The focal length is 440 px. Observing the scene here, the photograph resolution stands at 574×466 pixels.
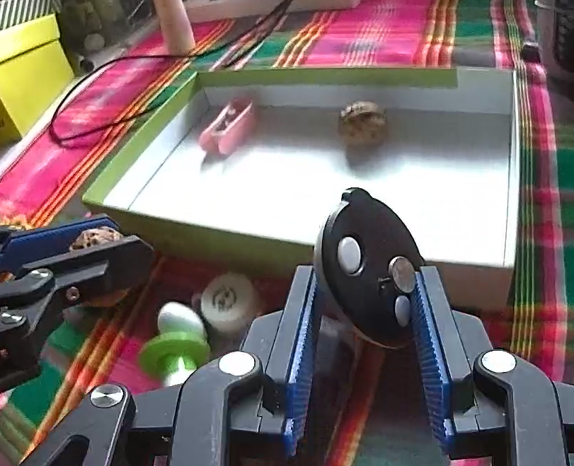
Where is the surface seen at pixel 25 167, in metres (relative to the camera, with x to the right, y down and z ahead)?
(-0.275, -0.055, 0.391)

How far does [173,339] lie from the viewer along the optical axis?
0.582 ft

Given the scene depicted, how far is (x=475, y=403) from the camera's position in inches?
2.85

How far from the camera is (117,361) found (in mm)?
213

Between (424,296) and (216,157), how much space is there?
0.226 meters

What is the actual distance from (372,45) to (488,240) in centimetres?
23.3

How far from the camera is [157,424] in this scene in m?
0.075

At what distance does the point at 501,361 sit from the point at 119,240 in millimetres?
134

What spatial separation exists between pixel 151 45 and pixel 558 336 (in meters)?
0.555

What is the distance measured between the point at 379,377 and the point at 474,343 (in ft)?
0.314

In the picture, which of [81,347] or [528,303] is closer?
[528,303]

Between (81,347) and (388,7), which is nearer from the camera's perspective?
(81,347)

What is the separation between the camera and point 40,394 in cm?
21.0

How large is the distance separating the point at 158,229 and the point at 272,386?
6.52 inches

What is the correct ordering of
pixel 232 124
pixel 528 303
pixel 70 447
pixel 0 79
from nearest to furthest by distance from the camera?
pixel 70 447 < pixel 528 303 < pixel 232 124 < pixel 0 79

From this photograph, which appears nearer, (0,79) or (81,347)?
(81,347)

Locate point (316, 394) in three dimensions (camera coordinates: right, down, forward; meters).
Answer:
(0.009, 0.059, 0.152)

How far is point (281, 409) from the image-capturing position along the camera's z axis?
79 mm

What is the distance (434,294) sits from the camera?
10.3 cm

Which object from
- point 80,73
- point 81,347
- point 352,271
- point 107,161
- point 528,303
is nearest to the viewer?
point 352,271

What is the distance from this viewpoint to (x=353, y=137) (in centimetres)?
25.6

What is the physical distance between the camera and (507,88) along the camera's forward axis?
23.2cm

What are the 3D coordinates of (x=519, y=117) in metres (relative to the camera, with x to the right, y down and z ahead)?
(0.151, -0.073, 0.248)
